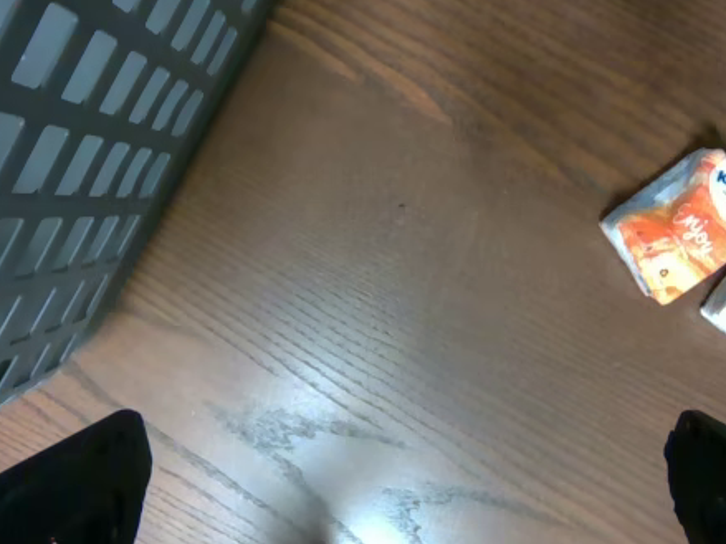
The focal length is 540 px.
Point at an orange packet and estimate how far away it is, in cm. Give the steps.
Pixel: (693, 219)
Endpoints: (657, 181), (718, 267)
Size in pixels = √((718 − 657)² + (267 − 181)²) = 105 px
True size ≈ 5.4 cm
Distance from the camera = focal length × true size ÷ size in pixels = 540 × 5.4 ÷ 105 = 27.8 cm
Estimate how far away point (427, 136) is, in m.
0.313
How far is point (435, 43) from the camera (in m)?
0.311
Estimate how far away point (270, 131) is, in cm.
31.8
